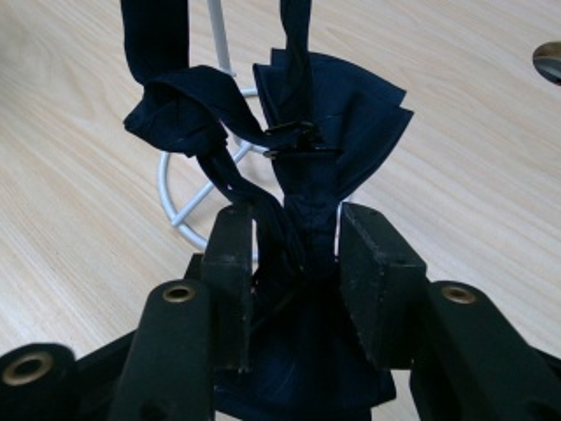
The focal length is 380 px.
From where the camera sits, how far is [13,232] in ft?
0.828

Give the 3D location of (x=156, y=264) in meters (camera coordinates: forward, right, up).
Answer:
(0.242, -0.080, -0.034)

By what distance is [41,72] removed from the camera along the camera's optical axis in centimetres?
31.6

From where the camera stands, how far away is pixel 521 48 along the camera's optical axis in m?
0.316

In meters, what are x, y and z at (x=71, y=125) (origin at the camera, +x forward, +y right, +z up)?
(0.291, -0.165, 0.067)

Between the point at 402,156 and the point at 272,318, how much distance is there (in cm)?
21.1

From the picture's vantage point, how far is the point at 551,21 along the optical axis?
0.327 metres

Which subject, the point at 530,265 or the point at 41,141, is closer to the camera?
the point at 530,265

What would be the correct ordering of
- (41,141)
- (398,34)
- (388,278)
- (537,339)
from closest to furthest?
(388,278)
(537,339)
(41,141)
(398,34)

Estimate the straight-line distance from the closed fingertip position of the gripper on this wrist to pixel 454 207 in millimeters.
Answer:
182

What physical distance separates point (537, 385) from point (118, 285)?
231 millimetres

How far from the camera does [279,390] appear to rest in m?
0.088

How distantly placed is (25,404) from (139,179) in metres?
0.235

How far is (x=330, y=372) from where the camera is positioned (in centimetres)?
8.9

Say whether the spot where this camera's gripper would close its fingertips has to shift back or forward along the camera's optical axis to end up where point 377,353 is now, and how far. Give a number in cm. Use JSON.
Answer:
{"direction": "back", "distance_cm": 3.6}

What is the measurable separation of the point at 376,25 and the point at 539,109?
0.144 meters

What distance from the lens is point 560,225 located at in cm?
25.1

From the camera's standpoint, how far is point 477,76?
0.304 meters

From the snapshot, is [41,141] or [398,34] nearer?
[41,141]

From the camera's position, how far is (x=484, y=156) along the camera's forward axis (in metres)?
0.273

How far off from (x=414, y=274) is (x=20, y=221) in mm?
276

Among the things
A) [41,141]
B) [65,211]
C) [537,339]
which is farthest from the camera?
[41,141]

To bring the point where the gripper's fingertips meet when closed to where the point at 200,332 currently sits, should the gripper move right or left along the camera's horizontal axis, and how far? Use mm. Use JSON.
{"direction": "left", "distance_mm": 16}

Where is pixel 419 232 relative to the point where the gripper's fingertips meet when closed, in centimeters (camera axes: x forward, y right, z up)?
(13.7, 8.6, -0.8)

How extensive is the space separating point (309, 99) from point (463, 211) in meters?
0.191

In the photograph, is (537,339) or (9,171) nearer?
(537,339)

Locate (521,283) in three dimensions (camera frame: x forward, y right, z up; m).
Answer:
(0.235, 0.145, -0.044)
